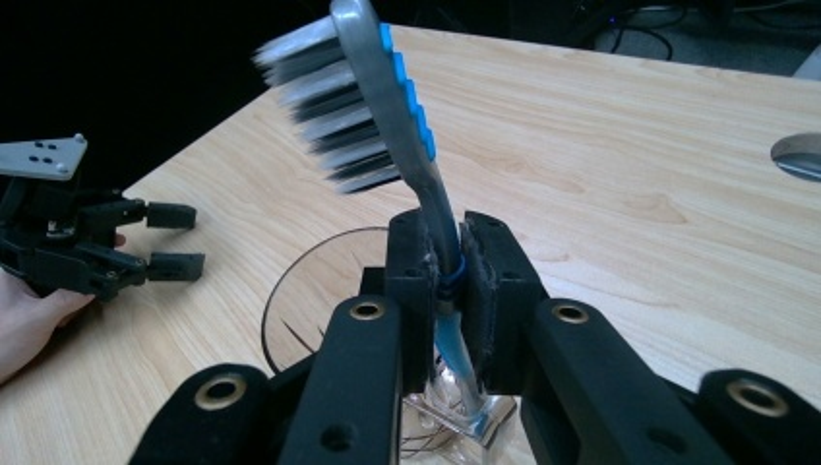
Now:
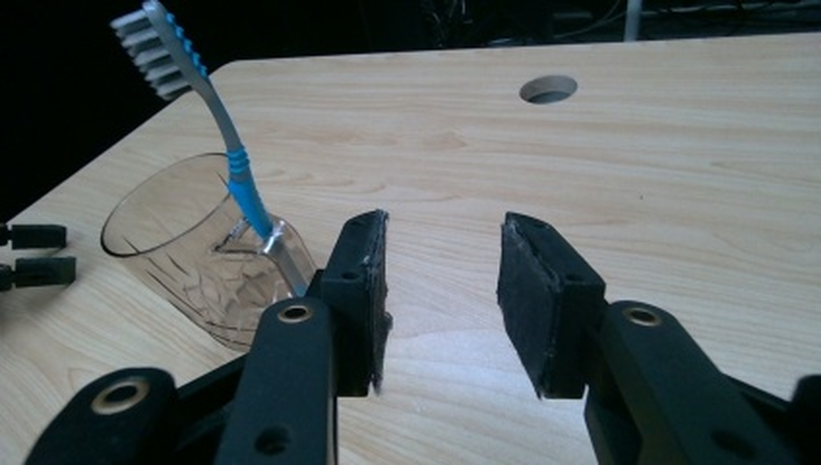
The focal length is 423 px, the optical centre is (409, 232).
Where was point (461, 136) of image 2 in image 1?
[680, 206]
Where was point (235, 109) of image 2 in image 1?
hidden
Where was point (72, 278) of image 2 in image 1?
[199, 274]
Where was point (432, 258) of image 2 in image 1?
hidden
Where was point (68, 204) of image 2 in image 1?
[197, 172]
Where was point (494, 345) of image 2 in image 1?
out of view
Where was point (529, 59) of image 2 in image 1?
[785, 98]
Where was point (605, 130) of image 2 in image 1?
out of view
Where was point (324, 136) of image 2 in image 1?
[485, 156]
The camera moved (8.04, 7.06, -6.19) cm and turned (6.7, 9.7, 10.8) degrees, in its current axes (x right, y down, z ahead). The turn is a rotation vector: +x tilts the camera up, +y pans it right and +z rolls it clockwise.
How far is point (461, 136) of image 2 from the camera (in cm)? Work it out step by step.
Match in image 1: (680, 206)
Lens distortion: small
With the camera's turn undone = (680, 206) rotated by (-6.7, -9.7, -10.8) degrees = (583, 216)
Shift in x = 583 - 461 = 122 px
Pixels from centre = 583 - 409 = 174 px
Depth = (focal length * move right - pixels from centre * move ahead) / shift = (423 * 8.04 - 174 * (-6.19)) / 122 = (3400.92 - (-1077.06)) / 122 = 4477.98 / 122 = 36.7 cm
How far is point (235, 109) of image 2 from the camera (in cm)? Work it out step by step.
Match in image 1: hidden, so can't triangulate
Depth ~ 54.5 cm
